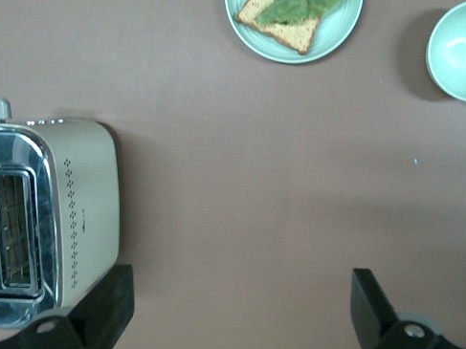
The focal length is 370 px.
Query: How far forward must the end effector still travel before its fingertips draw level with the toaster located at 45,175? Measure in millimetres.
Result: 261
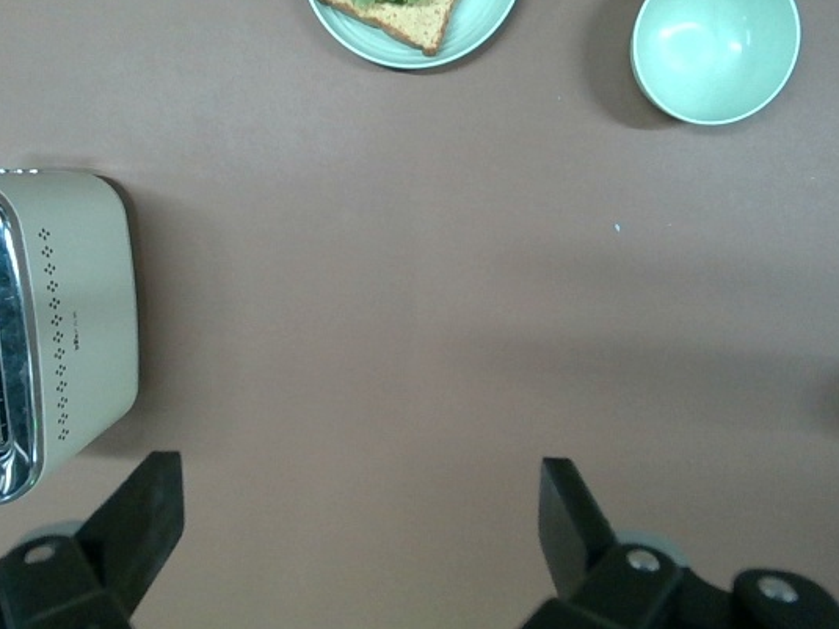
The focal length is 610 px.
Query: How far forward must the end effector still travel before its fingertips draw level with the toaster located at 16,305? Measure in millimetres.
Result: 264
